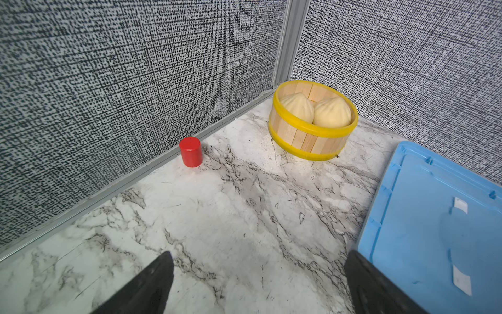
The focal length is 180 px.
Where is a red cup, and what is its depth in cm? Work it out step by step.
Position in the image: (190, 148)
Edges: (188, 137), (195, 167)
Size in pixels = √((195 - 188)² + (167 - 137)²) = 31 px
Actual size ≈ 4.4 cm
Distance from the camera = focal length · actual size / size in pixels = 180 · 4.4 / 31 = 25.5 cm
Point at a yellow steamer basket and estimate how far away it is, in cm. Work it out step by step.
Position in the image: (312, 142)
Edges: (273, 103), (347, 137)
Size in pixels = √((347 - 273)² + (137 - 103)²) = 81 px
Actual size ≈ 14.0 cm
Distance from the camera = focal length · actual size / size in pixels = 180 · 14.0 / 81 = 31.1 cm
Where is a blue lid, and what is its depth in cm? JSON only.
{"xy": [429, 240], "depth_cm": 24.8}
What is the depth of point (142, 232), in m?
0.21
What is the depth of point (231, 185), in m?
0.27
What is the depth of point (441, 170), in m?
0.35
